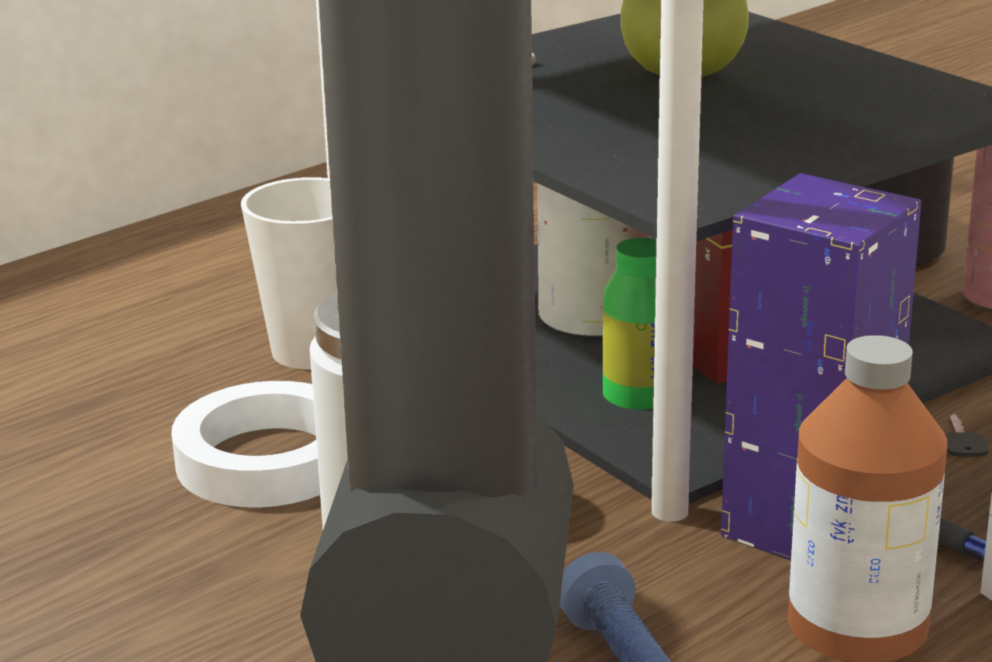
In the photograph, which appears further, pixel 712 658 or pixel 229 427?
pixel 229 427

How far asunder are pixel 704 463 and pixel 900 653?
195mm

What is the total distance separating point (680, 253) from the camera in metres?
0.933

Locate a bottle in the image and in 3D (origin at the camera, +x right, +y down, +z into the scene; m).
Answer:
(631, 325), at (0.080, -0.003, 1.082)

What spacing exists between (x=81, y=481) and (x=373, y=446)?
0.416 metres

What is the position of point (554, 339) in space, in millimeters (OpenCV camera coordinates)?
(38, 5, 1195)

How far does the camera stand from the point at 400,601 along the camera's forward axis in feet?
2.271

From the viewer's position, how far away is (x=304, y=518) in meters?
1.014

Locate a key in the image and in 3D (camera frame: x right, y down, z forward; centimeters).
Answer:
(965, 441), at (27.5, 6.5, 107.1)

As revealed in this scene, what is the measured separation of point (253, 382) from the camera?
116.4 cm

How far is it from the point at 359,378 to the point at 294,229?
1.493ft

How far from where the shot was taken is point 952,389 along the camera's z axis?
1132 mm

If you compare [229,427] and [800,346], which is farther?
[229,427]

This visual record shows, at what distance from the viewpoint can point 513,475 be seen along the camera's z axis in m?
0.701

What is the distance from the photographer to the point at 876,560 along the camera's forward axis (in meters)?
0.858

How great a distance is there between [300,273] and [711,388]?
0.266 m

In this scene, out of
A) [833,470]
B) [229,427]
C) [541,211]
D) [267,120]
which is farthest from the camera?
[267,120]

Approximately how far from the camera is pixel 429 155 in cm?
62.9

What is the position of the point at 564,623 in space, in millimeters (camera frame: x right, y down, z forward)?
(35, 147, 918)
